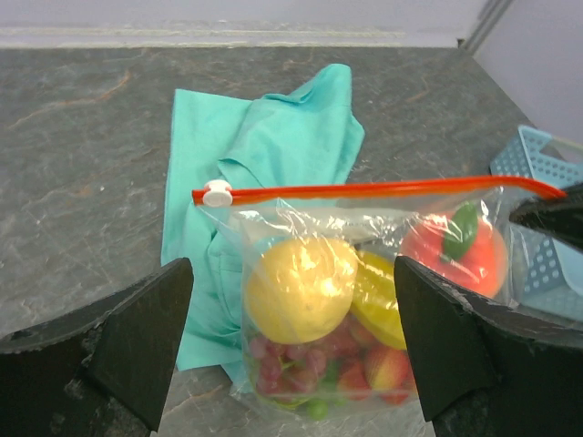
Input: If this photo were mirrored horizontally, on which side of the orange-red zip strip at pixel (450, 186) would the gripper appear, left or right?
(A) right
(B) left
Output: A
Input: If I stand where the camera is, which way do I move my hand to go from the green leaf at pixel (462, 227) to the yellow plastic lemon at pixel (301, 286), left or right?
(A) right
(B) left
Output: B
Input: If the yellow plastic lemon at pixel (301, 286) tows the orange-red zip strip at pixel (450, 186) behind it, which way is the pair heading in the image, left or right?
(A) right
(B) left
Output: B
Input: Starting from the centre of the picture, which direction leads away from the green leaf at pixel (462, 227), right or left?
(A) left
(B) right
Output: A
